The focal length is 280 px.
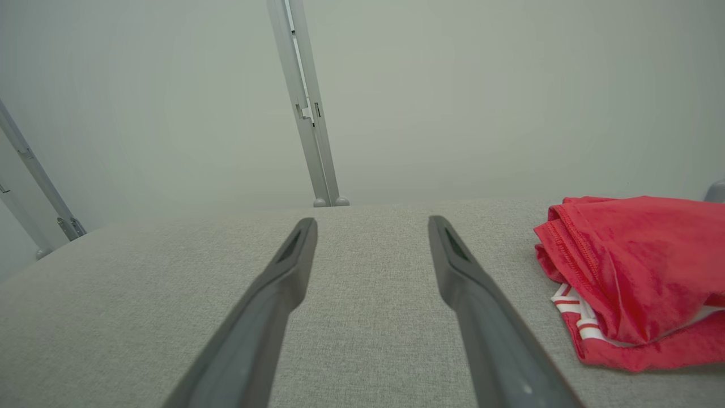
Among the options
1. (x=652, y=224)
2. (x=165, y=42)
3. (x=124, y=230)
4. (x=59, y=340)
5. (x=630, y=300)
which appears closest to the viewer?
(x=630, y=300)

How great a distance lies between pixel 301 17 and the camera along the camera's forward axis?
61.4 cm

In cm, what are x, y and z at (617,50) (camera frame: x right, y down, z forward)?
(51.4, -30.7, 53.6)

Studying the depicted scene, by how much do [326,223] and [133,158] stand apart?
32.30 inches

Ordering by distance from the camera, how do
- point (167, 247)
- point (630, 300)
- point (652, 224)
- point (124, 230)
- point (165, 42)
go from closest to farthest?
point (630, 300) → point (652, 224) → point (167, 247) → point (124, 230) → point (165, 42)

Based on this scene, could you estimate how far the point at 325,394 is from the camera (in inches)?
8.07

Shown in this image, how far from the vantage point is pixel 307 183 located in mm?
809

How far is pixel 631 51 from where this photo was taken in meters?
0.531

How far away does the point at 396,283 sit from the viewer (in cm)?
28.9

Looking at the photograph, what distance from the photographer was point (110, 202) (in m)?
0.972

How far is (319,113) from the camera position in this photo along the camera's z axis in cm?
70.7

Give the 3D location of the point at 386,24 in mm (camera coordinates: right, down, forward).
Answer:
(53, -382, 590)

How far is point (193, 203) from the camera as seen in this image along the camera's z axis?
0.911m

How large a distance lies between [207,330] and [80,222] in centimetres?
123.3

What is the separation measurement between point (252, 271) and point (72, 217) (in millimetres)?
1206

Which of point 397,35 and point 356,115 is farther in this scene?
point 356,115

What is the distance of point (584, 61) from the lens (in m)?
0.556

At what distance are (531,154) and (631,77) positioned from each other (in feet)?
0.783

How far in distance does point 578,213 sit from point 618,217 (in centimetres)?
3.2

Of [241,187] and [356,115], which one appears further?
[241,187]

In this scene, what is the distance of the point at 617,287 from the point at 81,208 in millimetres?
1488

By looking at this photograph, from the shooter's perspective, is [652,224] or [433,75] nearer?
[652,224]

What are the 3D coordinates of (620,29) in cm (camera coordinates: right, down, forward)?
(50.8, -34.2, 51.9)
